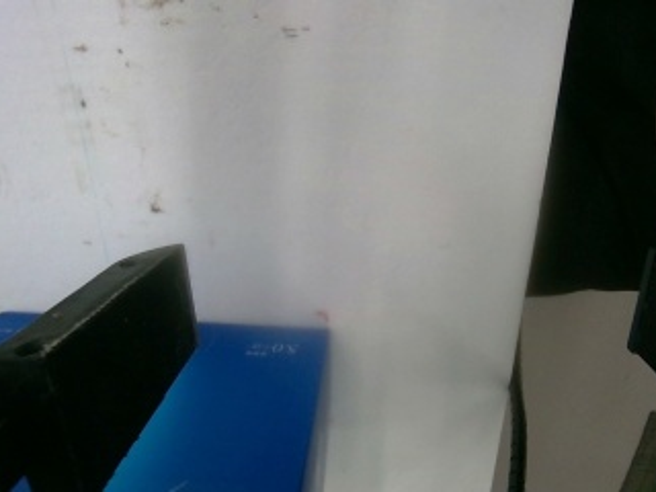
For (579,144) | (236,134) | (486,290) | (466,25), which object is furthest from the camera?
(579,144)

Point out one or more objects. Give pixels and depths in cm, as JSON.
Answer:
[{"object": "blue box", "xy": [230, 411], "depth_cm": 24.9}, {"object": "white sheet", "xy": [343, 154], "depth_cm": 28.5}]

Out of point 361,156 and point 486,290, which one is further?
point 486,290

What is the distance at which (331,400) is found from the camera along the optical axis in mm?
355

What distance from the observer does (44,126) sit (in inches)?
11.75

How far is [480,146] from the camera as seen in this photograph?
0.899 ft

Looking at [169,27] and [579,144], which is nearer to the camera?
[169,27]

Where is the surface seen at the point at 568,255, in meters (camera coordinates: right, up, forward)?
(0.220, -0.008, 0.388)

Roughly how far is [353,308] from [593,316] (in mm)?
869

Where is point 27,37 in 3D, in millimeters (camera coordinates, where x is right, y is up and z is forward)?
(-178, 124, 280)

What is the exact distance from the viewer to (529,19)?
24.6 cm

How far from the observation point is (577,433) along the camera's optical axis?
108.6cm

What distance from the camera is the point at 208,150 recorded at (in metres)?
0.293

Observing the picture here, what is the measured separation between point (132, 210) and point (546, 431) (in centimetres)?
115.6

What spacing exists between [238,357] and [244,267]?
0.062 metres

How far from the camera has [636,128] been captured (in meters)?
0.334

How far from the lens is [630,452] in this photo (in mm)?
1093
